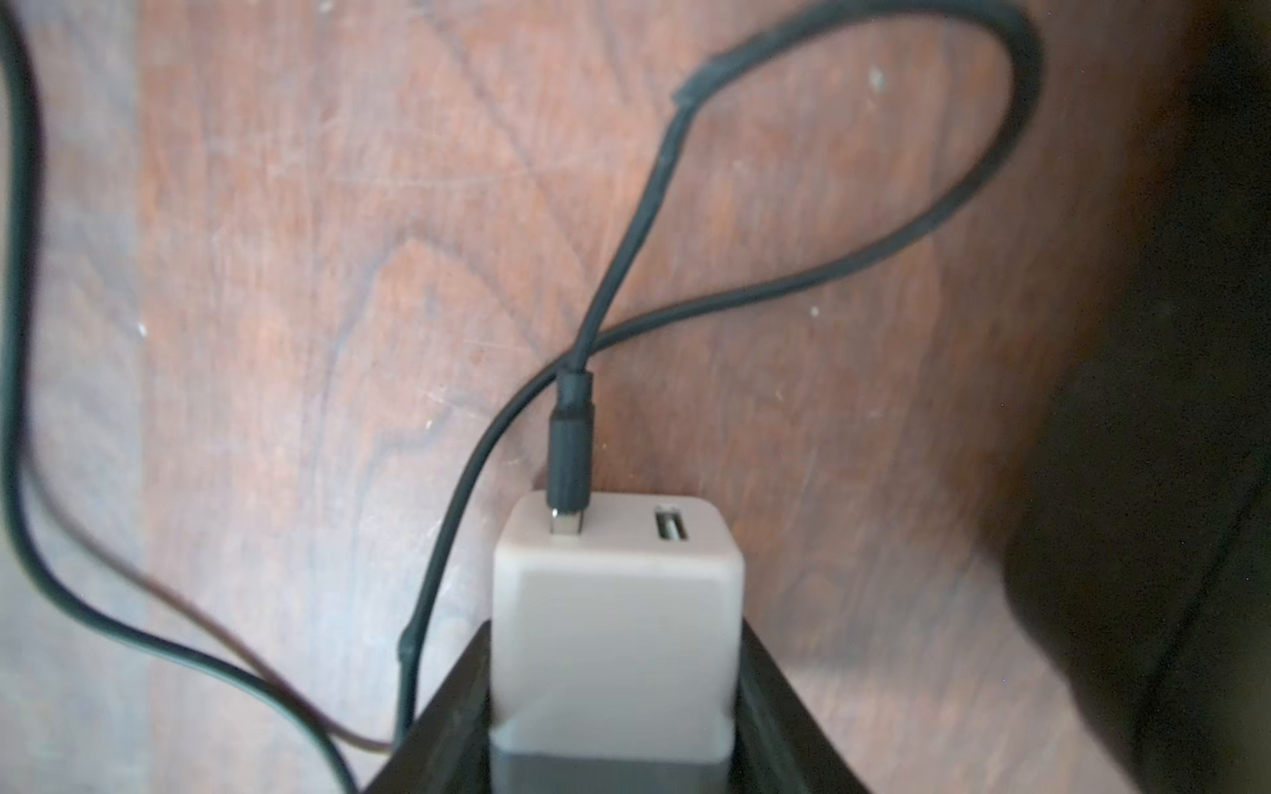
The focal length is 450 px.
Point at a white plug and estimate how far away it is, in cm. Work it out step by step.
Pixel: (615, 626)
Edges: (491, 642), (739, 647)
Size in the image = √((739 - 491)² + (647 - 642)²) = 248 px
Physical size ≈ 3.9 cm
Distance from the camera = focal length × physical size / size in the image = 450 × 3.9 / 248 = 7.1 cm
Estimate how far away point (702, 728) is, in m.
0.071
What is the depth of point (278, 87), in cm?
7.9
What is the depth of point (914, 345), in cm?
8.8
